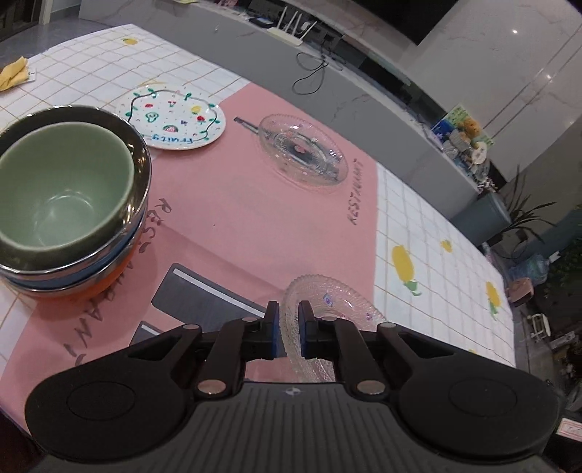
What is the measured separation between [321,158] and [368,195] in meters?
0.094

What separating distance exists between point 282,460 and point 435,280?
0.427m

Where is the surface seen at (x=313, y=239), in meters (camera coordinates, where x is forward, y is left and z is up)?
(0.304, -0.024, 0.004)

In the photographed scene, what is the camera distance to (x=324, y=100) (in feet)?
4.201

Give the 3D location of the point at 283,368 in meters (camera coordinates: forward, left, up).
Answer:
(0.208, 0.007, -0.104)

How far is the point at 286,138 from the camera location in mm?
384

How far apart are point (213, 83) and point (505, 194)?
2.042 metres

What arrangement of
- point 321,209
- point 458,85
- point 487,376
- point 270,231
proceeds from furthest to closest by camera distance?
point 458,85 > point 321,209 > point 270,231 > point 487,376

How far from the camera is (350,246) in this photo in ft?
1.084

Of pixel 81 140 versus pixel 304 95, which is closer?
pixel 81 140

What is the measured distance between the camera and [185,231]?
231 mm

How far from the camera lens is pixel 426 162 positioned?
4.492 ft

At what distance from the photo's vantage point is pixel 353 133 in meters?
1.376

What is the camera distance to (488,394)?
0.046 m

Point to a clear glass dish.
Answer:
(303, 154)

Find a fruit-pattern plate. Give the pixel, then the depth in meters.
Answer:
(174, 118), 0.290 meters

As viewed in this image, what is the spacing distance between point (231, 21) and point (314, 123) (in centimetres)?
114.1

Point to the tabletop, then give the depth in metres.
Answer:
(418,221), 0.463 metres

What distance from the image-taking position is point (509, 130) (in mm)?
1226

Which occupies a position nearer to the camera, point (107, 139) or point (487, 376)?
point (487, 376)
